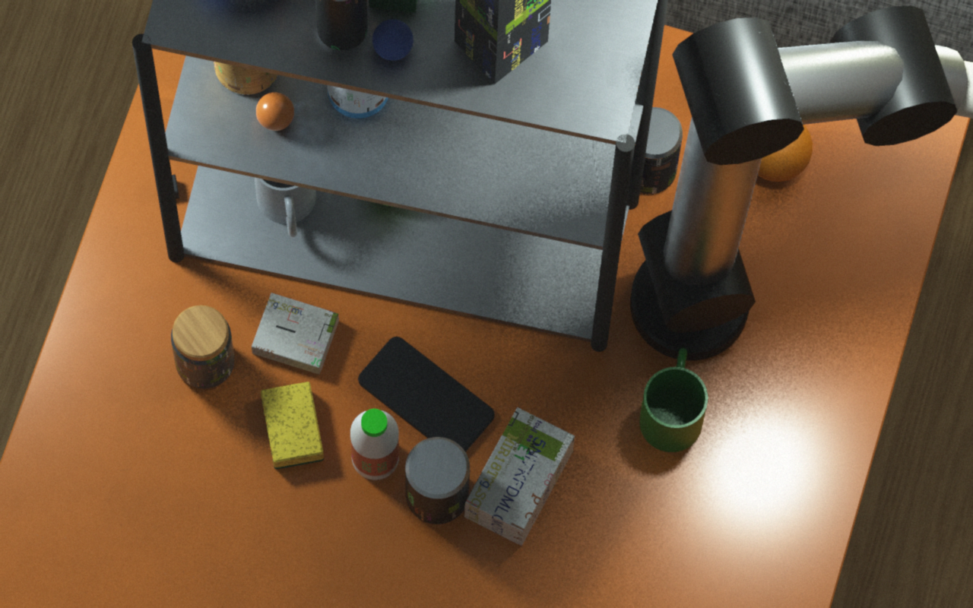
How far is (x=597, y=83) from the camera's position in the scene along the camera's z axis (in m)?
4.09

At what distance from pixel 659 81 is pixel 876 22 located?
0.58m

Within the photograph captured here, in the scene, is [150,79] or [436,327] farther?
[436,327]

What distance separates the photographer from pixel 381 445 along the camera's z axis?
4.51 metres

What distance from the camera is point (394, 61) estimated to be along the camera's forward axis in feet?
13.45

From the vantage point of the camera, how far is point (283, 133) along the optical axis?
440.4 cm

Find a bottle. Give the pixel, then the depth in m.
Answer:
(375, 444), 4.503 m

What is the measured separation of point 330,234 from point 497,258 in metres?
0.20

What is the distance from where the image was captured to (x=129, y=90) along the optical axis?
5.76 metres

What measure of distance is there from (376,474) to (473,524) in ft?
0.42

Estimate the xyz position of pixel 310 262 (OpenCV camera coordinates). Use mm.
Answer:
(-210, -49, 4683)

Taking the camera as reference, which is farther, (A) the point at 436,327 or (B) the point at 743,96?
(A) the point at 436,327

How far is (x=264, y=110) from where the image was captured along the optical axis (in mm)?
4371

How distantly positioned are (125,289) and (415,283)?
13.57 inches

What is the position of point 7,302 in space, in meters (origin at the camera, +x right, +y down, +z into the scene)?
(-0.687, -0.002, 5.649)

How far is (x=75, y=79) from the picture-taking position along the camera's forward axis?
576.9 cm

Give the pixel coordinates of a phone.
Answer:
(425, 394)

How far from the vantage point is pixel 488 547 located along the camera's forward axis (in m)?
4.58
